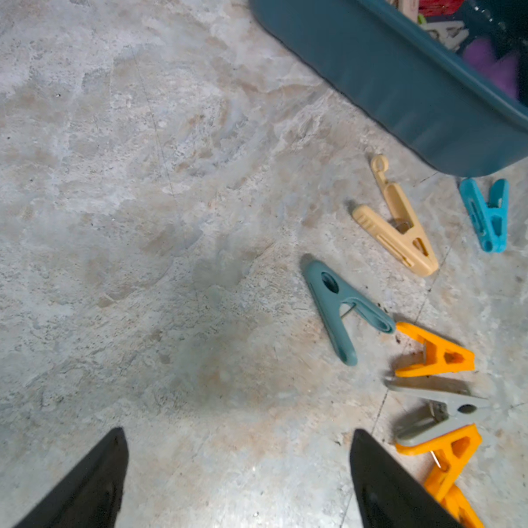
Which of the grey clothespin at (456, 409) or the teal clothespin at (333, 294) could be slid right, as the camera sees it, without getting any closer to the other? -> the grey clothespin
With y measured downward from the top of the image, whose center has the lower y number, the grey clothespin at (456, 409) or the teal clothespin at (333, 294)? -> the teal clothespin
Suppose the grey clothespin at (456, 409) moved straight down the image without any sideways drift. Would it end up in the right half of the frame? -> yes
